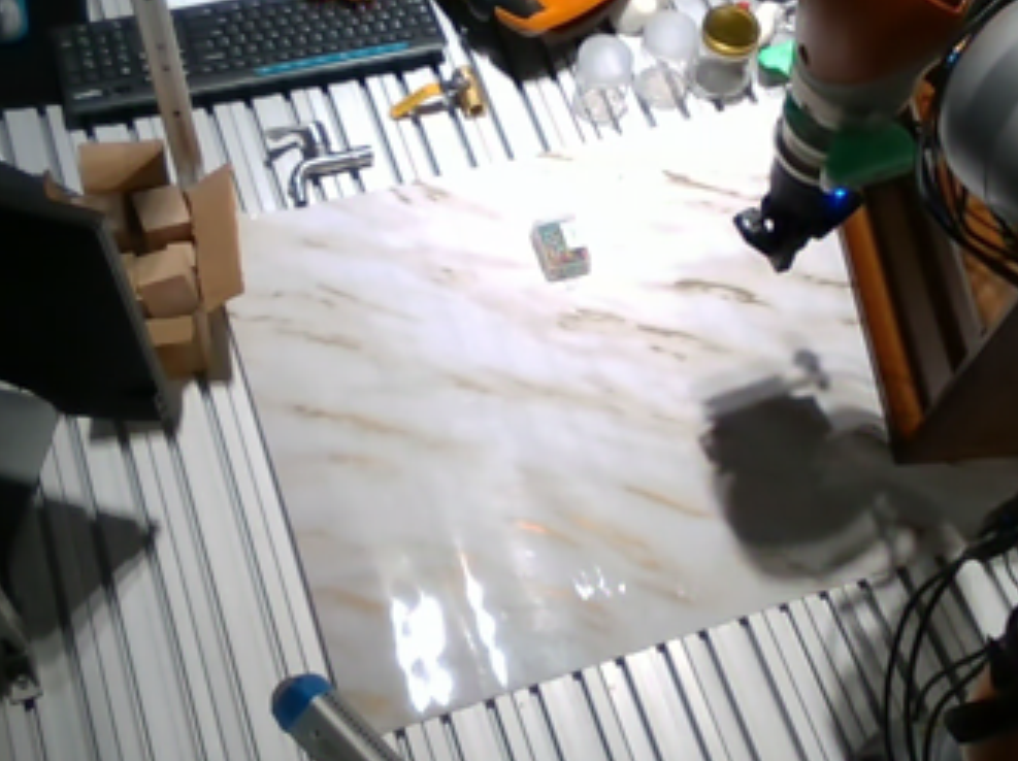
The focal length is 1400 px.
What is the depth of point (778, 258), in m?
1.32
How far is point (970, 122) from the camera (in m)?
0.88
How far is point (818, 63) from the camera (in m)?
1.05
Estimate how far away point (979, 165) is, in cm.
88.2
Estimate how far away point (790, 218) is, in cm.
125.2
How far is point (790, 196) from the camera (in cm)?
120.9
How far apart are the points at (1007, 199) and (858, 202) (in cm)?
40.9
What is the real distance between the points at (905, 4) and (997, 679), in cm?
46.8
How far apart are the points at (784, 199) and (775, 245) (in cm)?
8.4
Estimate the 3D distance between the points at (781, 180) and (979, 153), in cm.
34.2
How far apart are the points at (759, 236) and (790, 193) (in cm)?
6.2
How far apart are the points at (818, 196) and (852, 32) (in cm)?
21.8
